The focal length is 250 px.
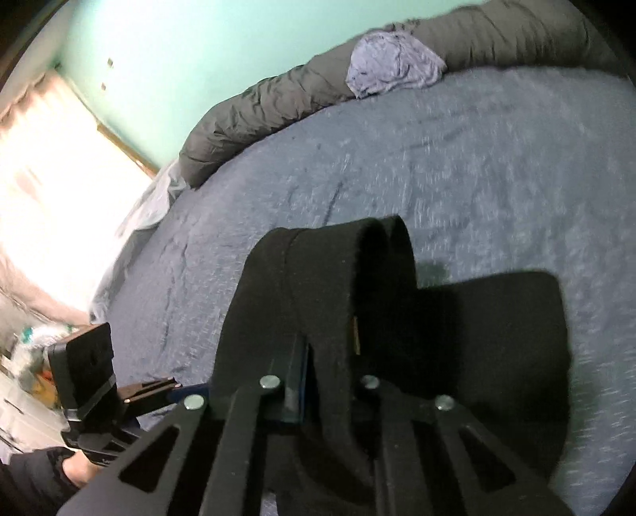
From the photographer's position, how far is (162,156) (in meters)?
1.505

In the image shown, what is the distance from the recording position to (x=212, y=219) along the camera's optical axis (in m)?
0.580

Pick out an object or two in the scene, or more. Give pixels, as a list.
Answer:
- black garment (382, 318)

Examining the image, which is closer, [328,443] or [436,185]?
[328,443]

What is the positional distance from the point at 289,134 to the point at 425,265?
24.50 inches

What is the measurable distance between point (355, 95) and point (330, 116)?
3.92 inches

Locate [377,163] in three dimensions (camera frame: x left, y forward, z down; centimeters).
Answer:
(-9.0, 32.9, -15.9)

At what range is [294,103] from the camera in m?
0.635

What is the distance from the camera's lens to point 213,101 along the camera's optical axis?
101.2 centimetres

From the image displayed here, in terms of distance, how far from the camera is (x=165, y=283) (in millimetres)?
535

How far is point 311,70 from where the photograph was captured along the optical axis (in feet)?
1.926

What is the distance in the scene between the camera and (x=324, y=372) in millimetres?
91

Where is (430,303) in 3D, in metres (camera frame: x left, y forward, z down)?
(-0.082, 0.161, 0.024)

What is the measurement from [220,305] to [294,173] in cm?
29.4

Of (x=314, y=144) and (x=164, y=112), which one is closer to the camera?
(x=314, y=144)

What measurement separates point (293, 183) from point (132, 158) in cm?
204.5

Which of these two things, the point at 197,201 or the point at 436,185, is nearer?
the point at 436,185

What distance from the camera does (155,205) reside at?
1.118m
